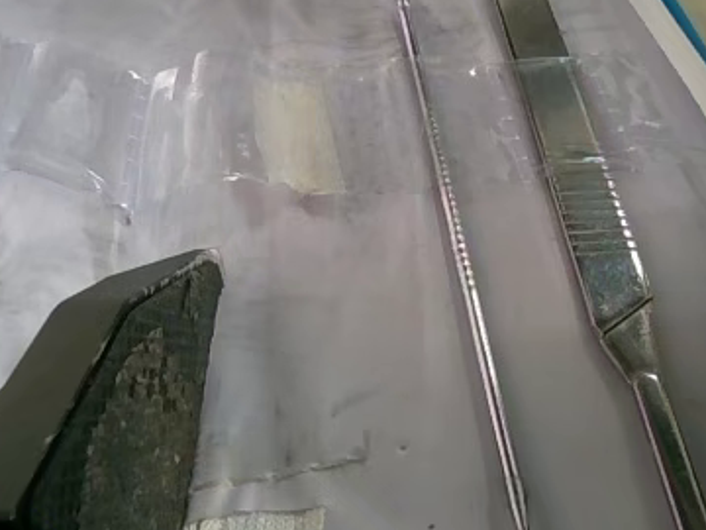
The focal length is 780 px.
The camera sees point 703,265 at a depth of 10 cm.
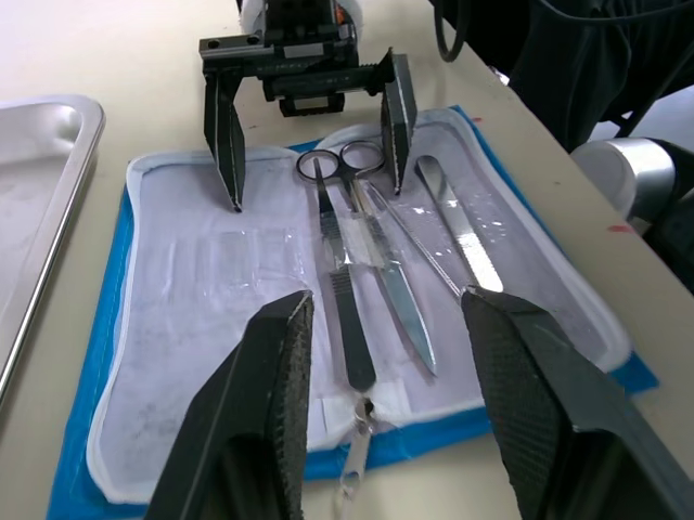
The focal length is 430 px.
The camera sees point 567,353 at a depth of 7 cm.
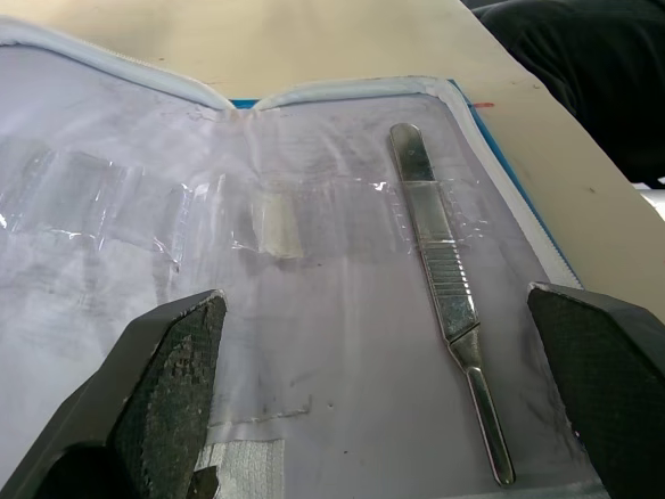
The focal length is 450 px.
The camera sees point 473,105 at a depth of 17 cm.
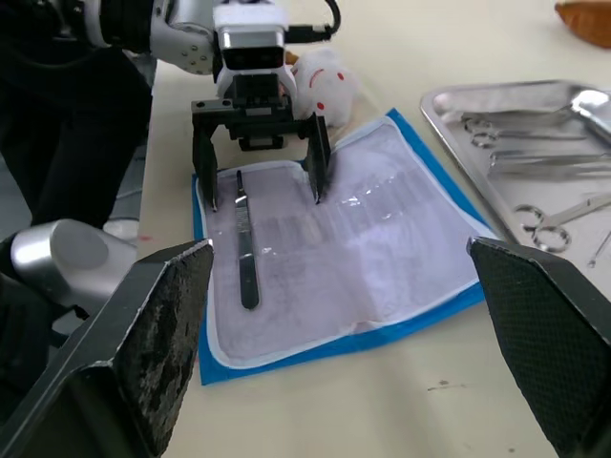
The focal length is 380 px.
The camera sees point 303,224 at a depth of 26 cm.
